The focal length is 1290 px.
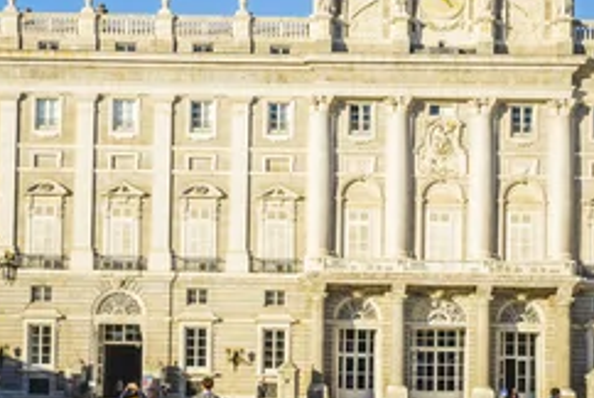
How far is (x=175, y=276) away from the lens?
5765cm

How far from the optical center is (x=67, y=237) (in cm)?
5811

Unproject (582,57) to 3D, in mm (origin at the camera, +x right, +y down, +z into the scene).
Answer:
(12600, -6203, 57683)

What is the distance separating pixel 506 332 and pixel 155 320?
15.6 m

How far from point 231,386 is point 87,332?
6.92m

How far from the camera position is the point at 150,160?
5853 cm

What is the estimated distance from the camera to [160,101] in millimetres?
58546

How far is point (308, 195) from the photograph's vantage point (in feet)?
191

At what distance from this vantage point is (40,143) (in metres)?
58.4

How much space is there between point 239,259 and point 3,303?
423 inches

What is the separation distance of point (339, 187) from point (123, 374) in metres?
12.9

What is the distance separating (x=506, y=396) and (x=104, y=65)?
2311 cm

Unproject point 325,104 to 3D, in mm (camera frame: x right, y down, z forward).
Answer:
(1252, -4211, 57931)

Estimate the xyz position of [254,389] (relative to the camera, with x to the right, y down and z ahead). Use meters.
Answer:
(-1.91, 8.47, 57.02)

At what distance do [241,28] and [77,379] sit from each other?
17.6 meters

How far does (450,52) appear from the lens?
5846 centimetres

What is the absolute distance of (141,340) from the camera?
57.4 m

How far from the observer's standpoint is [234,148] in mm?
58538
